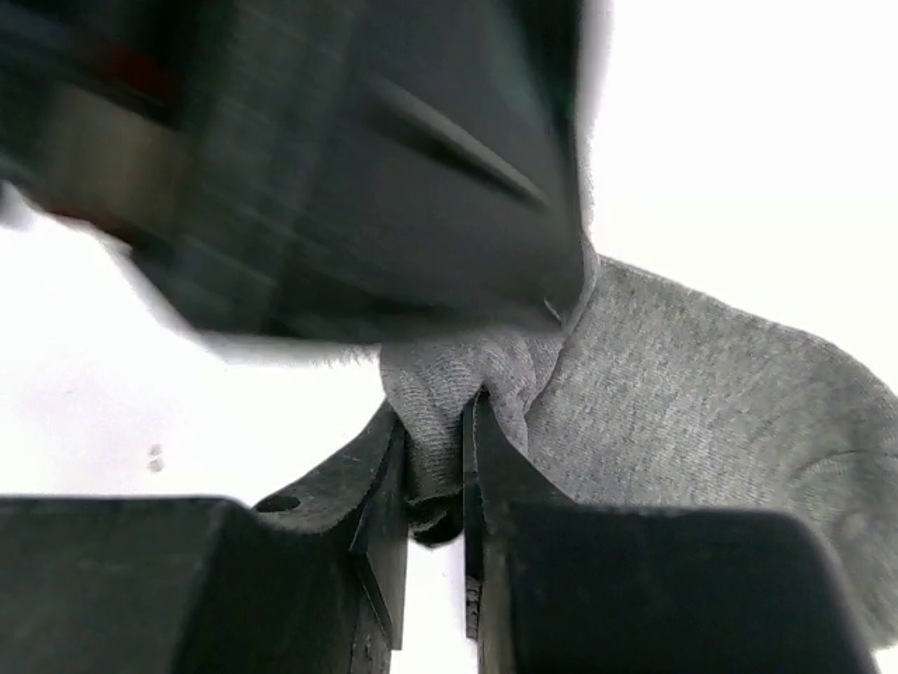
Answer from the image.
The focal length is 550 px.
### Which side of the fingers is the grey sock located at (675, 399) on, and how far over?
0.07 m right

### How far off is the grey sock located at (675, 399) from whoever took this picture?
0.15 m

